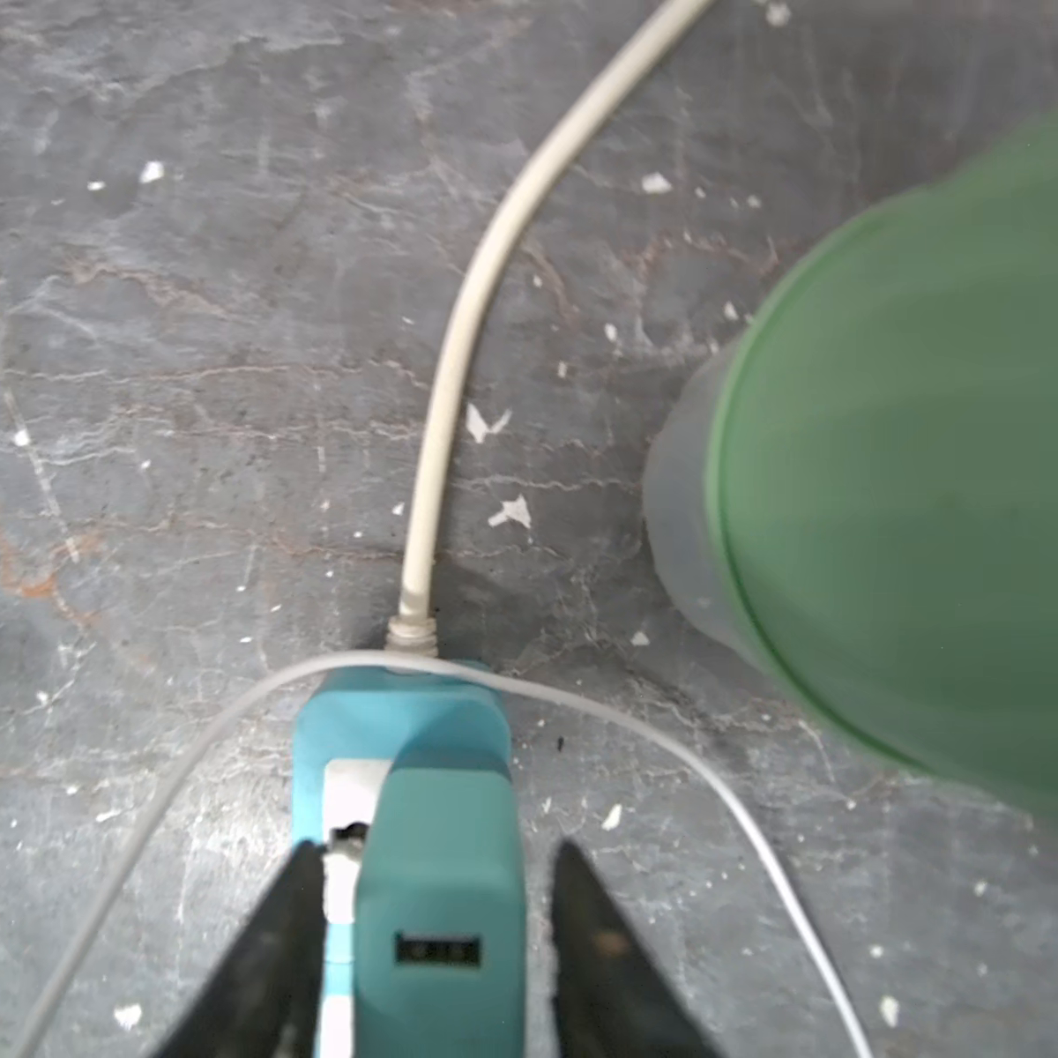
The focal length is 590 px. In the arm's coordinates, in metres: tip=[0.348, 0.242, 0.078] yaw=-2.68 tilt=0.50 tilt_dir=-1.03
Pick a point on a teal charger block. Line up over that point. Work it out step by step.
Teal charger block: at (439, 916)
Where the gripper would land: (448, 867)
Error right in the picture ≈ 0.000 m
Error up in the picture ≈ 0.001 m
Picture right, in the arm's axes = (cos(yaw), sin(yaw)) = (cos(-2.68), sin(-2.68)) = (-0.895, -0.445)
Picture up, in the arm's axes = (-sin(yaw), cos(yaw)) = (0.445, -0.895)
Move = error right × picture right + error up × picture up = 0.000 × (-0.895, -0.445) + 0.001 × (0.445, -0.895) = (0.000, -0.001) m
Goal = tip + move = (0.348, 0.242) + (0.000, -0.001) = (0.348, 0.241) m
Distance to move = √(0.000² + (-0.001)²) = 0.001 m
Lined up before moving (within 0.02 m)? 0.001 < 0.02, so yes
